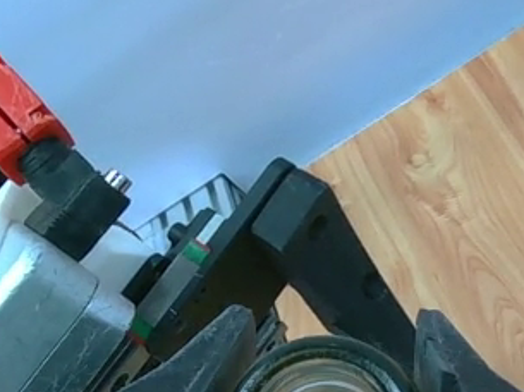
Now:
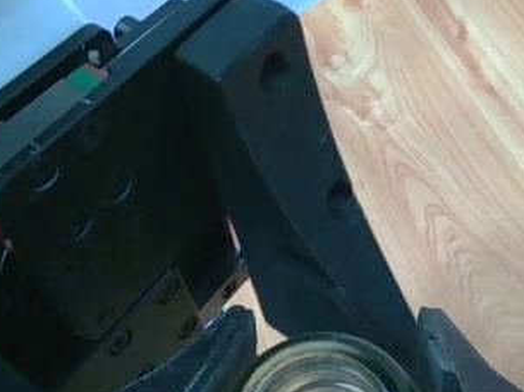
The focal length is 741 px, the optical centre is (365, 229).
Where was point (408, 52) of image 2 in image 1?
[483, 153]
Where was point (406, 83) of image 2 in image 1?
[481, 182]
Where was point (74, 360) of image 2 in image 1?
out of view
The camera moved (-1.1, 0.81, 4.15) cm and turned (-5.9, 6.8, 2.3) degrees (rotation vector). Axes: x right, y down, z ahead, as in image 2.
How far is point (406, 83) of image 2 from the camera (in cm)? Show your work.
Same point in image 1: (481, 182)
Lens distortion: small
Without the rotation = (481, 182) rotated by (5.9, -6.8, -2.3) degrees = (389, 103)
Shift in y = 103 - 83 = 20 px
Pixels from centre = 103 - 229 = -126 px
Depth = (focal length · move down - pixels from centre · move ahead) / shift = (741 · 0.81 - (-126) · 4.15) / 20 = (600.21 - (-522.9)) / 20 = 1123.11 / 20 = 56.2 cm
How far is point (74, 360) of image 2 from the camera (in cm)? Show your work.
Same point in image 1: out of view, so can't triangulate
Depth by eye ≈ 14.4 cm
